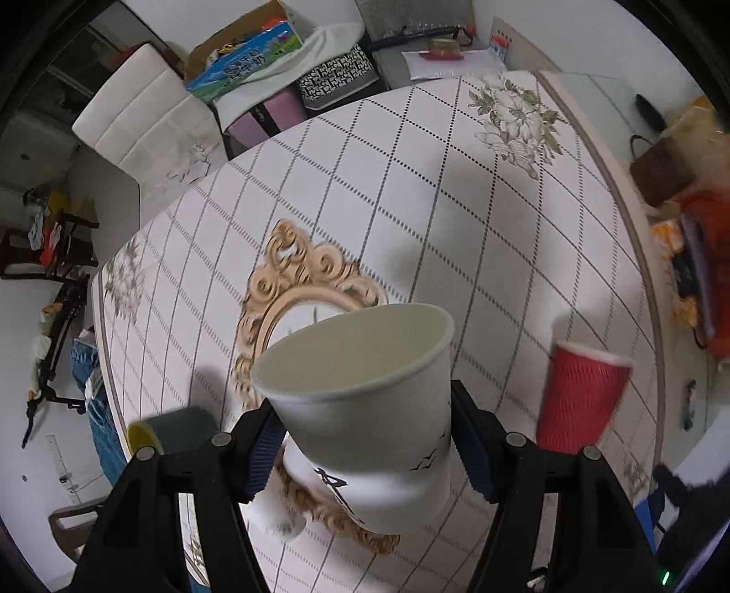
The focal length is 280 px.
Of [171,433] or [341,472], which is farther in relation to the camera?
[171,433]

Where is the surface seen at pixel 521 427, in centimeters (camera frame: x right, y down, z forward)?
(15.9, 12.1, 24.1)

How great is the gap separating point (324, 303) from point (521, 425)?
24.2 cm

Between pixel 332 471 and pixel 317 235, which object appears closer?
pixel 332 471

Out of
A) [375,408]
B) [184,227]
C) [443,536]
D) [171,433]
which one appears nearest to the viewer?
[375,408]

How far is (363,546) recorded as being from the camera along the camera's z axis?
0.255 m

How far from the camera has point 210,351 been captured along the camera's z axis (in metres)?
0.297

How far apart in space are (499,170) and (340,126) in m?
0.195

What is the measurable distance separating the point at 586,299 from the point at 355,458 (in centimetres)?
29.5

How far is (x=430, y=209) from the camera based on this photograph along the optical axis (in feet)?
0.878

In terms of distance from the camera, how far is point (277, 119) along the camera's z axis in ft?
2.245

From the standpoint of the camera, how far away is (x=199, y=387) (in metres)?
0.297

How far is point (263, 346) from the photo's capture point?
0.286m

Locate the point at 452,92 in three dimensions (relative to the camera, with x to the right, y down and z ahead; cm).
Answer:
(11.0, -28.3, 26.9)

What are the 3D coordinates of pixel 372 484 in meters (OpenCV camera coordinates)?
(0.002, 0.058, 0.081)

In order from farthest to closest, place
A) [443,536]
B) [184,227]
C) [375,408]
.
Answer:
[184,227] → [443,536] → [375,408]

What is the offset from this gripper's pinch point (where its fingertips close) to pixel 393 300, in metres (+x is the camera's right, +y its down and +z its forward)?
(0.025, -0.044, 0.139)

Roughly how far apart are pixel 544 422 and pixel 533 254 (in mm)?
168

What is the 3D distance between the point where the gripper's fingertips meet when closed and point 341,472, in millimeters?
54

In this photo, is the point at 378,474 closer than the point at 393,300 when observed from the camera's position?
Yes

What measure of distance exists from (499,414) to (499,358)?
0.058 metres

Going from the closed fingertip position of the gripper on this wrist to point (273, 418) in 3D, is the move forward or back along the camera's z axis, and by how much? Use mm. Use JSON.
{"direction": "back", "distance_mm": 40}

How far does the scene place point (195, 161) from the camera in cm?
67.8

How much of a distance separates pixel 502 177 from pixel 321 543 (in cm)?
49.0

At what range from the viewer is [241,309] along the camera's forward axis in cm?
29.3

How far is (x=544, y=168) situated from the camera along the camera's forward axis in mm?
249

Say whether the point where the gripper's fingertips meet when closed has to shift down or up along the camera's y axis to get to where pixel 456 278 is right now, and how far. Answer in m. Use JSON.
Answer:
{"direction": "up", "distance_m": 0.066}
